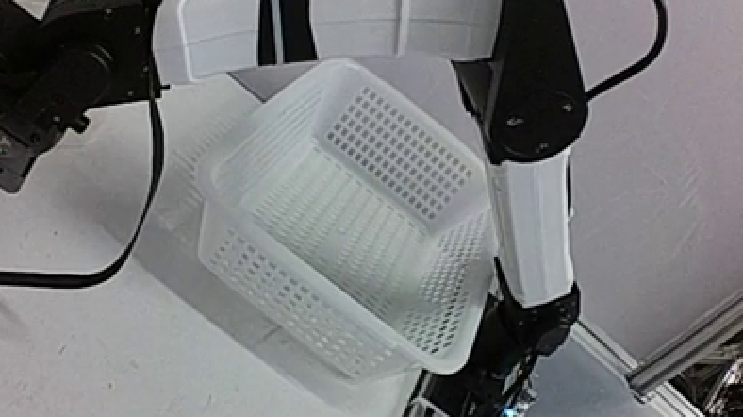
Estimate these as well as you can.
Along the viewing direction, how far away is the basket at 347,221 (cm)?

70.1

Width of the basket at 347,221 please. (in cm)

26.0

